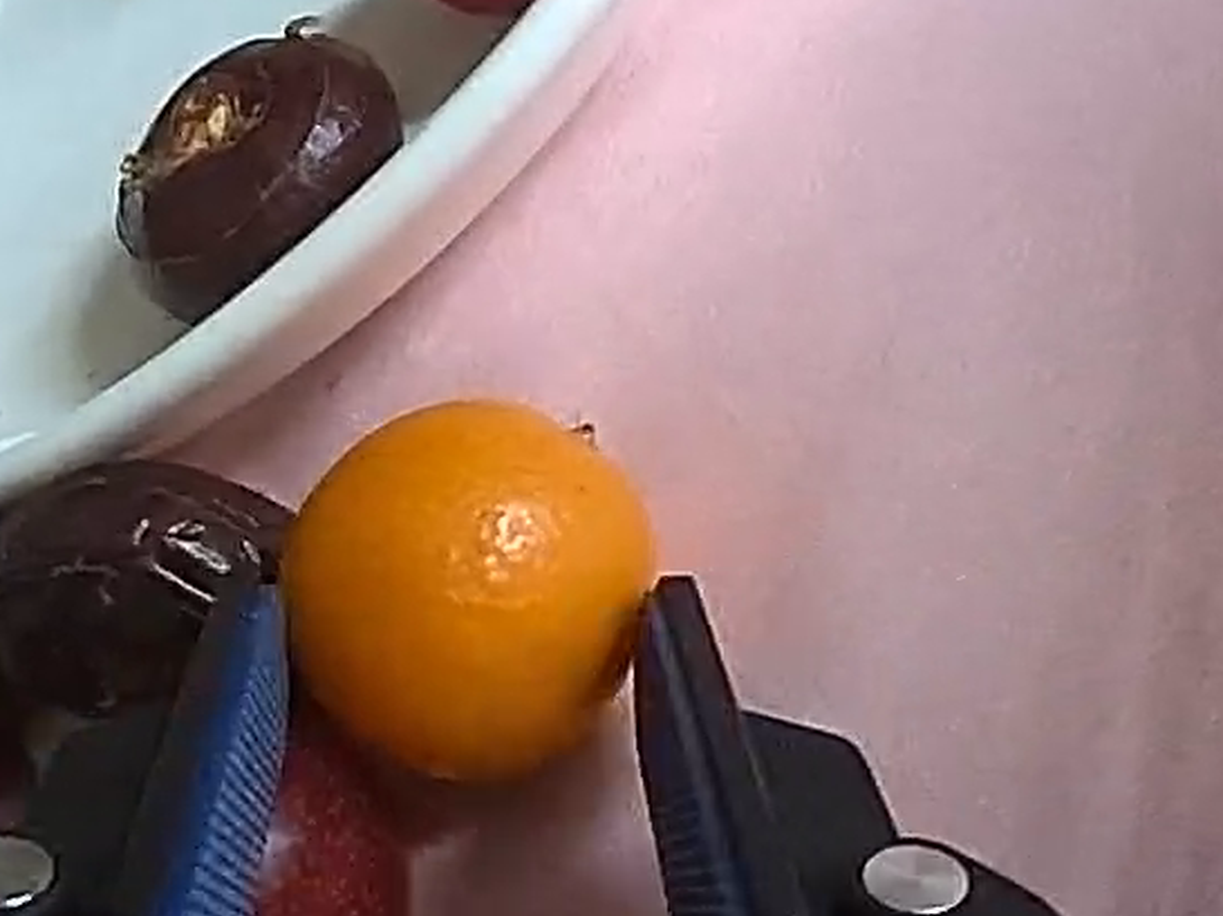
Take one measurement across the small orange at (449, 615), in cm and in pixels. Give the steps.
Physical span ≈ 3.4 cm
Opposite edges: (378, 751), (552, 422)
Span in the image = √((552 − 378)² + (751 − 422)²) = 372 px
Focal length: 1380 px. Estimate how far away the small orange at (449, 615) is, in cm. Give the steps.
Distance from the camera = focal length × physical span / span in the image = 1380 × 3.4 / 372 = 12.6 cm
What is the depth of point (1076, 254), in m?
0.129
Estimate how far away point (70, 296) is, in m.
0.213
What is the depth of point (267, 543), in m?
0.139
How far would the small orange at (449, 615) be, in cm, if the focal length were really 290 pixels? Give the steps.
Distance from the camera = focal length × physical span / span in the image = 290 × 3.4 / 372 = 2.7 cm
